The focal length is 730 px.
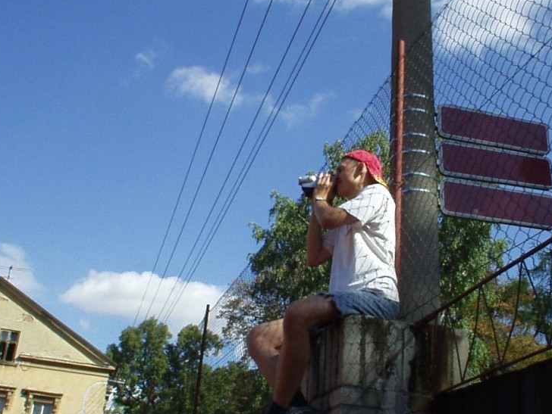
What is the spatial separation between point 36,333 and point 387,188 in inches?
1171

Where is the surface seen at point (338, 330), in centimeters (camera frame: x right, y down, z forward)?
(28, 56, 326)

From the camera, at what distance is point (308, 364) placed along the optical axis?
3.61 meters

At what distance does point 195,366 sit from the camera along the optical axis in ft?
55.5

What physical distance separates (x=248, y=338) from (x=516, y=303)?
144 cm

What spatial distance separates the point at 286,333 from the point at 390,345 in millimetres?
476

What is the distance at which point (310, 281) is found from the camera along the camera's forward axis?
14612 millimetres

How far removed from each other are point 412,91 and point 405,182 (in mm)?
575

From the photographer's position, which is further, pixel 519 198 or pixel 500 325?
pixel 500 325

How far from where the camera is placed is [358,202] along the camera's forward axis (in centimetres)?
340

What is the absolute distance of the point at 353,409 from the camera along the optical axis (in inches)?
122

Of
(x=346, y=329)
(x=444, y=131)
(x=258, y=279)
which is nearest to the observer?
(x=346, y=329)

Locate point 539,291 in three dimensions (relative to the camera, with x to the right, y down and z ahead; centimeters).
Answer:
(118, 38, 321)

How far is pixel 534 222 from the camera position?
338 centimetres

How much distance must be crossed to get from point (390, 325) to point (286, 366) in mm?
510

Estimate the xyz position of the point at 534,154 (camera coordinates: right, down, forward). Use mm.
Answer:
(1193, -242, 3313)

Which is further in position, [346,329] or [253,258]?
[253,258]

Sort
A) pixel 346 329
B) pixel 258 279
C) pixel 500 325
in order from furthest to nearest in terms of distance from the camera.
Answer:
pixel 258 279 → pixel 500 325 → pixel 346 329

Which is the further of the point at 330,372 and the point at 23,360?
the point at 23,360

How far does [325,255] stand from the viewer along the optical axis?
3.66 m

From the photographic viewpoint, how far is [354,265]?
3.36 metres

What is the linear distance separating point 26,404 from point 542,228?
2968 cm

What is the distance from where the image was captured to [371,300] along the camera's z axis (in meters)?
3.26
